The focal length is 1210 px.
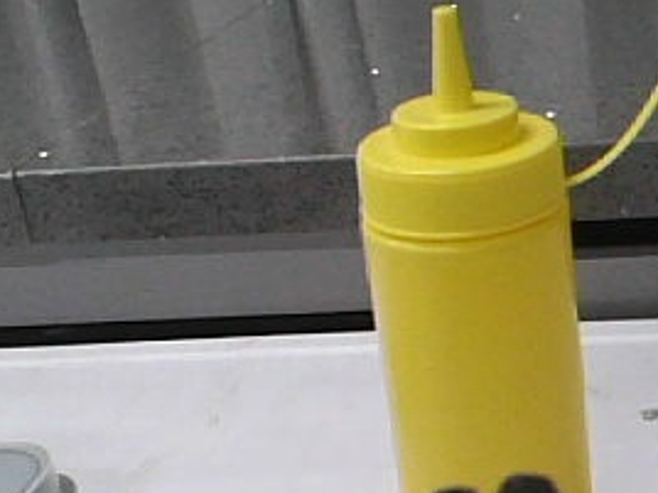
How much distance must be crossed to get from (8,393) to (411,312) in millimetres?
326

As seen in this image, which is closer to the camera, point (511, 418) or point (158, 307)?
point (511, 418)

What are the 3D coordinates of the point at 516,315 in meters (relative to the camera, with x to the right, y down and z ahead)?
(0.054, 0.020, 0.342)

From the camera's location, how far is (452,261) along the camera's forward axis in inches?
13.17

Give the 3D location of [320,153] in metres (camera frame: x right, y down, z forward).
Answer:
(-0.004, -0.045, 0.592)

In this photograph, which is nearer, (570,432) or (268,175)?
(570,432)

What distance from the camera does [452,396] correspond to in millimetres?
353

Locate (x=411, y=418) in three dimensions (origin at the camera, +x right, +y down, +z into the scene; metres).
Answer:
(0.025, 0.052, 0.368)

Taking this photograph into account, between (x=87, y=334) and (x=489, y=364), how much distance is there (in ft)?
1.19

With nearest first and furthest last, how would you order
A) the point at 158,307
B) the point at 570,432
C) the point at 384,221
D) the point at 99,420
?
the point at 384,221 < the point at 570,432 < the point at 99,420 < the point at 158,307

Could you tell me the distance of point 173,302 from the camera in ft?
2.12

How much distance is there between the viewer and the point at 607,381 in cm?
53.5

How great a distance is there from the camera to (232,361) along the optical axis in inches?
24.04

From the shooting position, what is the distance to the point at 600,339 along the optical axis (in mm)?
572

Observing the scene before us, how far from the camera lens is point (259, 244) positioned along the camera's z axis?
24.26 inches

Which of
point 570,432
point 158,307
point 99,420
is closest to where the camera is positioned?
point 570,432

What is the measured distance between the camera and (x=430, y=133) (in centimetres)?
33.4

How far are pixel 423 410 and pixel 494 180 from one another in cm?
7.7

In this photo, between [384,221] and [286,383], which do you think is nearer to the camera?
[384,221]

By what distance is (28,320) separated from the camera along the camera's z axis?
0.67m

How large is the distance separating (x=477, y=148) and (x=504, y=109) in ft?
0.06

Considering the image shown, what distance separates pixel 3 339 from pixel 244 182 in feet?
0.60

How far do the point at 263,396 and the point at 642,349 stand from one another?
0.587 feet
